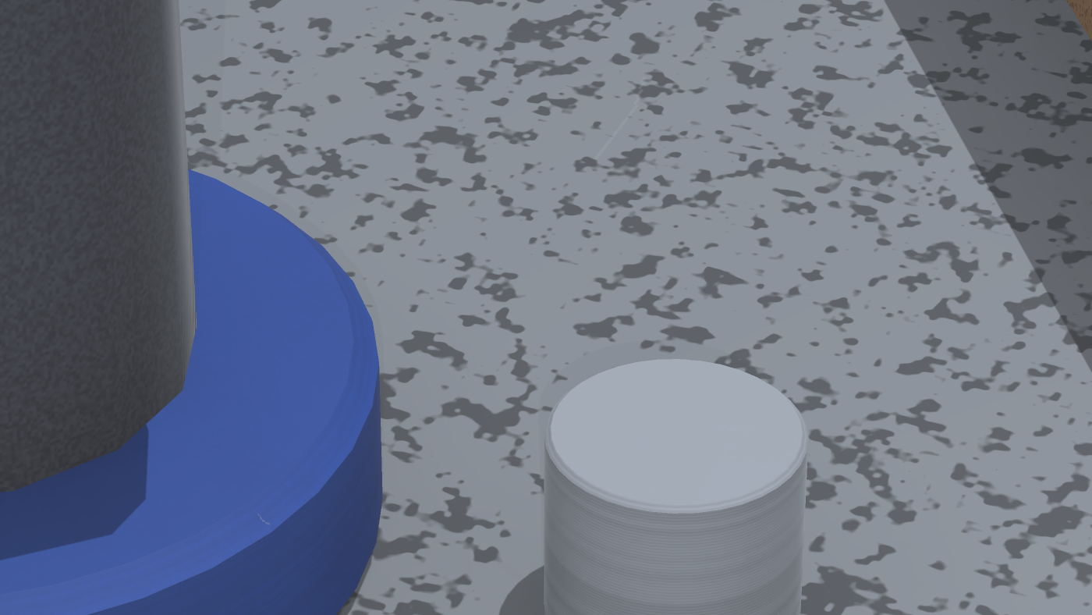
At what distance from the camera does the cylinder at 674,494 appear in cm? Digits only.
62.1
i need the depth for pixel 664,567
Measure in cm. Digits only.
62.4
So how far is the cylinder at 674,494 from pixel 1,485 in cm? Digits only.
10.2
Depth to pixel 756,383, please. Measure in cm. Digits only.
64.5
How far into the scene is pixel 1090,467, counting from the camera in cm? Digits only.
68.7
How far is pixel 528,157 from pixel 756,383 in cm? Digits only.
13.6
For this image, determine the depth of pixel 528,157. Measure in cm. Digits only.
77.0
